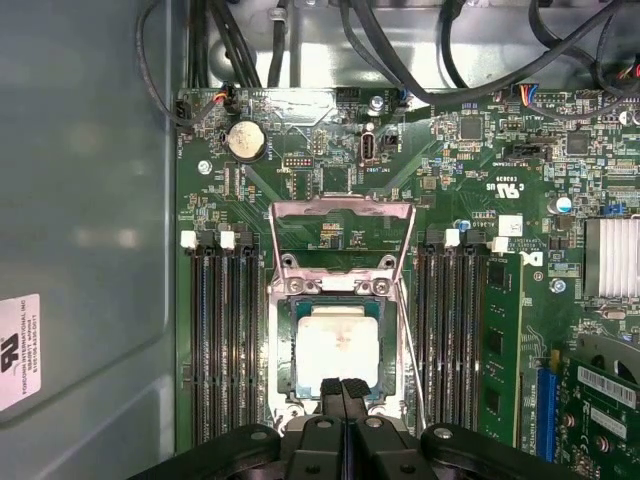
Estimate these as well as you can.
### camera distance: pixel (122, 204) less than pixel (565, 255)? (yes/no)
yes

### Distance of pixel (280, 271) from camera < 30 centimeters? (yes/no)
yes

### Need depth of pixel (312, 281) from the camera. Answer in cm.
20.9 centimeters

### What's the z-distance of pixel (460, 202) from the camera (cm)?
21.7 centimeters

